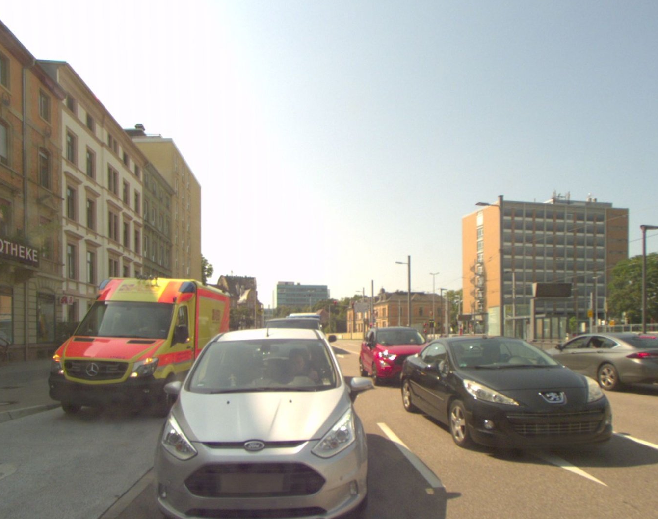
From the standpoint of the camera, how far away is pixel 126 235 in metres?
35.6

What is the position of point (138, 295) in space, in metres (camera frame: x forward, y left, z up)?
(8.71, 3.88, -0.72)

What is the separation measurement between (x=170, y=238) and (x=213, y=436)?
47.2 m

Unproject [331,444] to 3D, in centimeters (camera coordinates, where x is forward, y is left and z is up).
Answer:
(312, -1, -136)

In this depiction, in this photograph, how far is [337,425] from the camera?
339 cm

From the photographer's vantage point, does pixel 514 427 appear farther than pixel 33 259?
No

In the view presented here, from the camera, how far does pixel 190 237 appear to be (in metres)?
57.0

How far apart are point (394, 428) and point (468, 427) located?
2406 mm

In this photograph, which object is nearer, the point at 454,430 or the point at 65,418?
the point at 454,430

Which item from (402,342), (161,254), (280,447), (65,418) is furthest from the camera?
(161,254)

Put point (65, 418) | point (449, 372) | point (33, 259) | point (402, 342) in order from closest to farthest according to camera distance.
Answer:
1. point (449, 372)
2. point (65, 418)
3. point (402, 342)
4. point (33, 259)

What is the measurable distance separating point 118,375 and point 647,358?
11.0 m

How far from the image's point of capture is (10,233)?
20217 millimetres

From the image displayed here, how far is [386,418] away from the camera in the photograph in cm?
807

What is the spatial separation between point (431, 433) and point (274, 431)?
174 inches

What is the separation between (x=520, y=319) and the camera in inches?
1750

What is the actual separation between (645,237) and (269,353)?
1532 cm

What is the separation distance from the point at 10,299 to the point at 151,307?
639 inches

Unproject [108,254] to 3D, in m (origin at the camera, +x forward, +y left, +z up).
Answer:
(30.80, 15.72, 0.38)

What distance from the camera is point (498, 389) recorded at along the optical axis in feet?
17.6

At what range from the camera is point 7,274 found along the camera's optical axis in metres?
18.4

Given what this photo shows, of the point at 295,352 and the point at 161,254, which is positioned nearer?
the point at 295,352

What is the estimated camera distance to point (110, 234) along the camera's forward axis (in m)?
32.0
